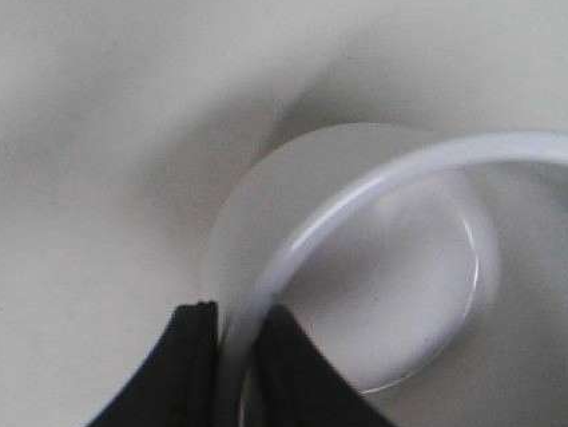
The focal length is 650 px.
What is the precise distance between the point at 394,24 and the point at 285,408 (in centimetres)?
14.4

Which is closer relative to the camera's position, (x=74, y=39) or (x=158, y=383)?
(x=158, y=383)

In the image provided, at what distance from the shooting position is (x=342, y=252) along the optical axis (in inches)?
7.30

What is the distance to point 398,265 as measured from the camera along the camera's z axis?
186 millimetres

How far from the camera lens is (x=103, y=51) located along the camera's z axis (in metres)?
0.19

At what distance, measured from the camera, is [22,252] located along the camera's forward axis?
0.622ft

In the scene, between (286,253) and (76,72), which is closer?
(286,253)

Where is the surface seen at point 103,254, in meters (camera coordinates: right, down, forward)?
(-0.054, 0.012, 0.193)

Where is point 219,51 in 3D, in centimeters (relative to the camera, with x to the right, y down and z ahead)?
(-1.9, -4.8, 19.4)

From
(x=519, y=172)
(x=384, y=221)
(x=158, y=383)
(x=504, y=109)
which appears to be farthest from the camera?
(x=504, y=109)

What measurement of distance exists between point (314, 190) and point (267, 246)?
0.01 metres

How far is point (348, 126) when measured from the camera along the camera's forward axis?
0.638ft

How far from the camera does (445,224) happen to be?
0.18 metres

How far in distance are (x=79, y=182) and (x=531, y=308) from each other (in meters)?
0.13

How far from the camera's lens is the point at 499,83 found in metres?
0.20

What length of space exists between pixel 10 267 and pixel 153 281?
0.04 m

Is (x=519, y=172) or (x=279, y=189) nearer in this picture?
(x=519, y=172)

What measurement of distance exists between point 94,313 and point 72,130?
5.5 cm

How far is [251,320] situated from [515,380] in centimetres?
9.9

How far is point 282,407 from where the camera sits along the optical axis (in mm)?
86

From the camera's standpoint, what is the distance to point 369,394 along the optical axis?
0.641 feet

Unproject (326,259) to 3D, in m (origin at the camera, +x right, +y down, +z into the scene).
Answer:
(0.012, 0.013, 0.186)

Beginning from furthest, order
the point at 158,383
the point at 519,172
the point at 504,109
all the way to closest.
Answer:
1. the point at 504,109
2. the point at 519,172
3. the point at 158,383
